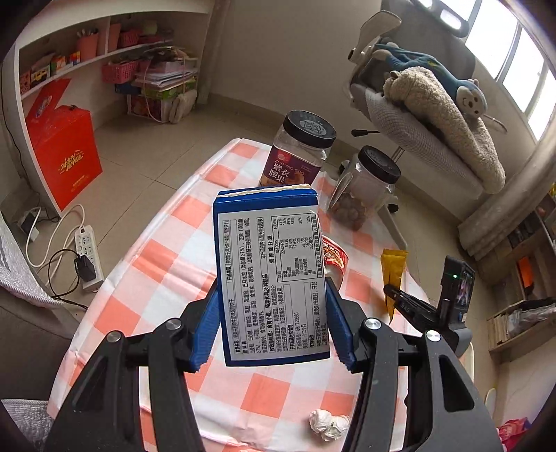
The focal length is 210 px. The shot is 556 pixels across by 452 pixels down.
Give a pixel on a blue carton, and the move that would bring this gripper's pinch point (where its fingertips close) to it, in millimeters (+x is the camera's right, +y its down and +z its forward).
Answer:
(271,257), offset (-1, -21, -24)

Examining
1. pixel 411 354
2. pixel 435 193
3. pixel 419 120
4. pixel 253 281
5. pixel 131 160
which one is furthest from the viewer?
pixel 435 193

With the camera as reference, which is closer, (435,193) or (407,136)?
(407,136)

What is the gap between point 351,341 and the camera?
2.79 inches

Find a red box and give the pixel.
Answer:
[66,153]

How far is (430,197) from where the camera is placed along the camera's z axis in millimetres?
1186

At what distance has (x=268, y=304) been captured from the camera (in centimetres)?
10.4

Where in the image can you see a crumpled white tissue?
(328, 424)

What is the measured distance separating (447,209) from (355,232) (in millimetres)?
1342

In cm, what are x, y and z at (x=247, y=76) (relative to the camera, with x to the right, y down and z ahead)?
(-15.2, -88.4, 99.5)

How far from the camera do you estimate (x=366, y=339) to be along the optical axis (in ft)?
0.23

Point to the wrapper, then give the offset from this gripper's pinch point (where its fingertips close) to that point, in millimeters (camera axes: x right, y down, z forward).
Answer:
[392,274], offset (204, 41, 189)

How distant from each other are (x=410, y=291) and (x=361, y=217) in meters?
0.20

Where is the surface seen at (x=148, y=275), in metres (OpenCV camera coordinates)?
(-0.184, 0.066, 0.271)

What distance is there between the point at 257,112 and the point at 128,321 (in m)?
1.27

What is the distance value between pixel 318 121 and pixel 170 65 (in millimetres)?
894

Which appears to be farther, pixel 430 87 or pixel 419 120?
pixel 419 120

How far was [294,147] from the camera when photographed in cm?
33.3

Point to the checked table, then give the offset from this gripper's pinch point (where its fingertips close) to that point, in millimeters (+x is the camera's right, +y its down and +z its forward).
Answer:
(166, 250), offset (-165, -3, 172)

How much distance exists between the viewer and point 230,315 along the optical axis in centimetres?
10.3

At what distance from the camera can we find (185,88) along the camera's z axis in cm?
88.3

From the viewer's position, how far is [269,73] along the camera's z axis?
0.96 metres
